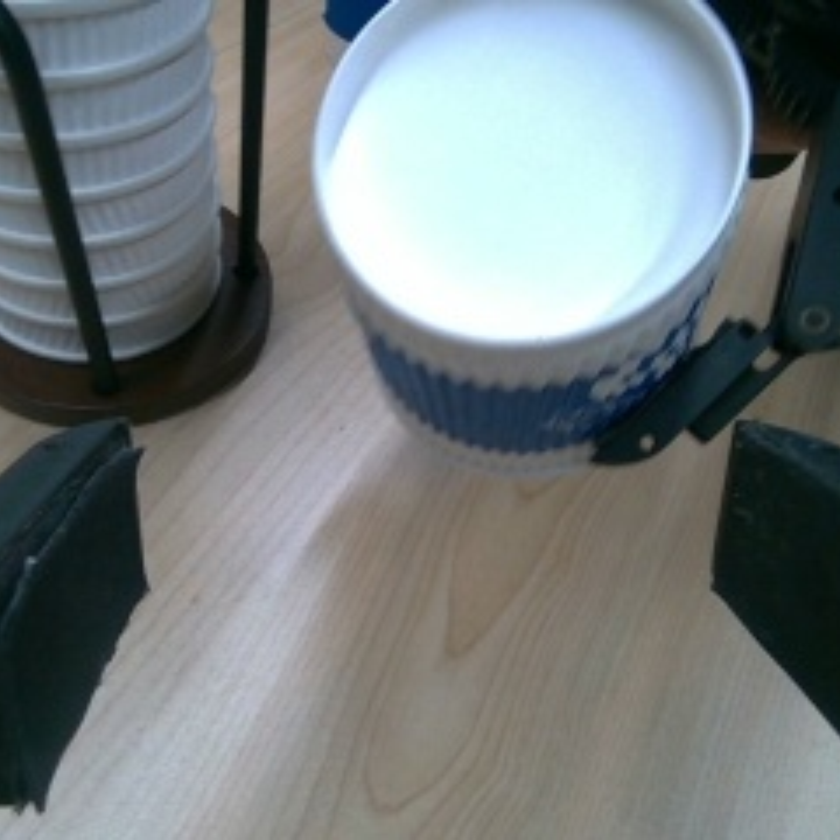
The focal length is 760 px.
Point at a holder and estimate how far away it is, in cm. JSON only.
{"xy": [141, 390], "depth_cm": 22.7}
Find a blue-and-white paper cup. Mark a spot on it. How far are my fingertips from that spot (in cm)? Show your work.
Where the fingertips would meet: pixel (412, 470), depth: about 11.4 cm
Blue-and-white paper cup: pixel (533, 127), depth: about 10.9 cm
Ahead = object depth - fingertip depth = 10.9 - 11.4 = -0.5 cm
Right of the fingertips: about 1.7 cm
Down from the fingertips: about -4.9 cm
Straight-line distance = sqrt(ahead^2 + right^2 + down^2) = sqrt((-0.5)^2 + 1.7^2 + (-4.9)^2) = 5.2 cm
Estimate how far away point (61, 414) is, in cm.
22.3
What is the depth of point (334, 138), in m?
0.113
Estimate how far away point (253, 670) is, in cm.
19.2
